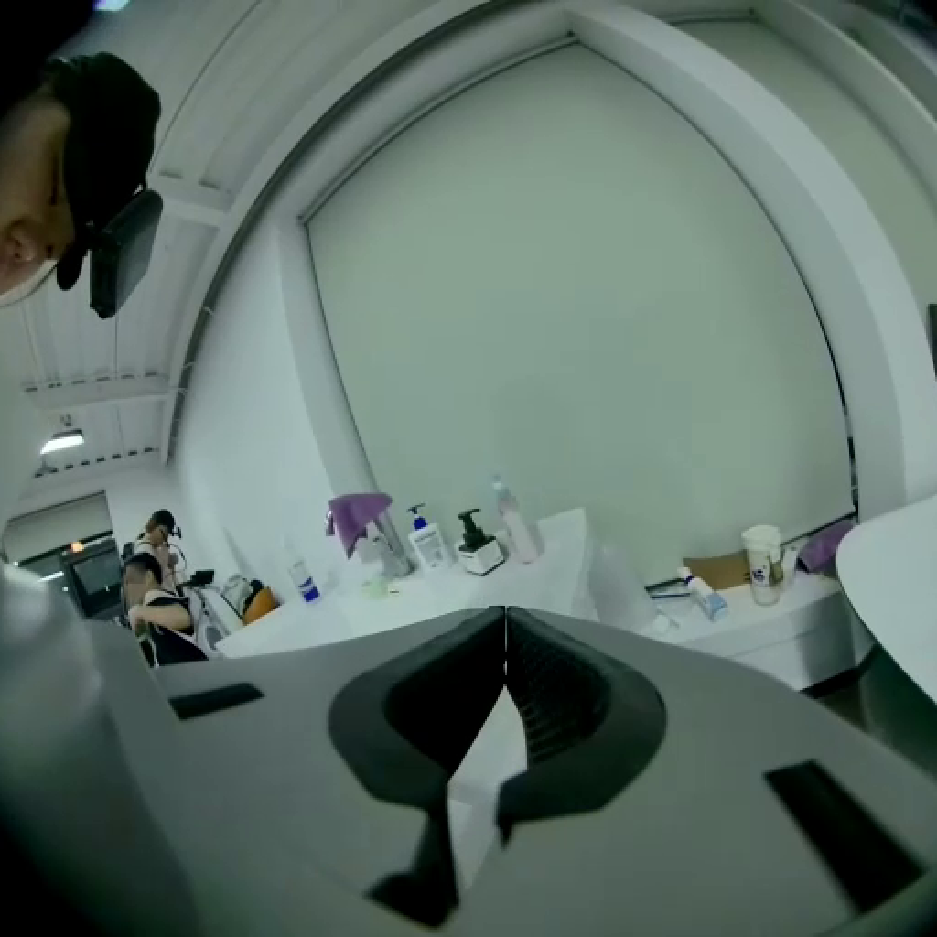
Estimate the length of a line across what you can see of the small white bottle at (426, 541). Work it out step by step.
Physical span ≈ 16.1 cm
Opposite edges: (411, 507), (439, 568)
Span in pixels = √((439 − 411)² + (568 − 507)²) = 67 px
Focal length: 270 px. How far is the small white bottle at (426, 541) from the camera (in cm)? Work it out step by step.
Depth = focal length × physical span / span in pixels = 270 × 16.1 / 67 = 64.9 cm
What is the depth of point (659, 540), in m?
0.71
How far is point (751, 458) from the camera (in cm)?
58.4
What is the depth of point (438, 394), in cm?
84.0
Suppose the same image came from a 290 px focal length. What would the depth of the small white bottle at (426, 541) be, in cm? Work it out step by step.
Depth = focal length × physical span / span in pixels = 290 × 16.1 / 67 = 69.7 cm
